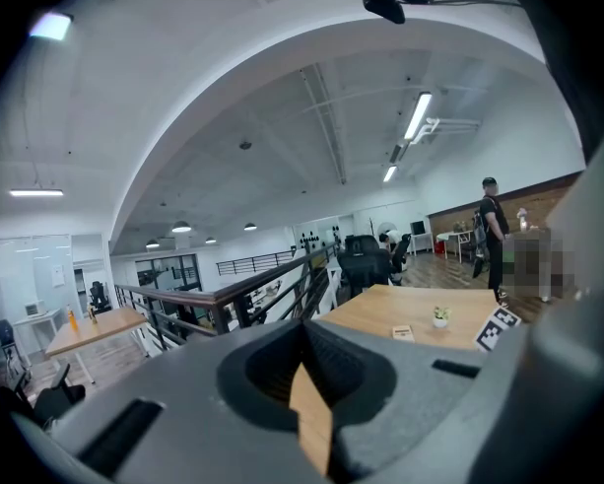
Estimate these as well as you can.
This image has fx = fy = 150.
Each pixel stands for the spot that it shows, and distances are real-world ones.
[request] Work out how far the spot at column 228, row 156 is from the spot at column 378, row 279. Reply in plain English.
[reply] Measured in 3D, the distance from the spot at column 228, row 156 to the spot at column 378, row 279 is 12.3 feet.
[request] Of the spot at column 286, row 130 and the spot at column 378, row 279, which one is farther from the camera? Reply in plain English.
[reply] Between the spot at column 378, row 279 and the spot at column 286, row 130, the more distant from the lens is the spot at column 286, row 130.
[request] Need to know if the spot at column 348, row 119 is further from the camera than the spot at column 274, row 223.
[reply] no
[request] Quick sanity check: the spot at column 263, row 132 more than 20 feet out from the camera?
[reply] no
[request] What is the Euclidean distance between the spot at column 348, row 119 and the spot at column 286, row 130? Reply in plain English.
[reply] The estimated distance from the spot at column 286, row 130 to the spot at column 348, row 119 is 4.2 feet.
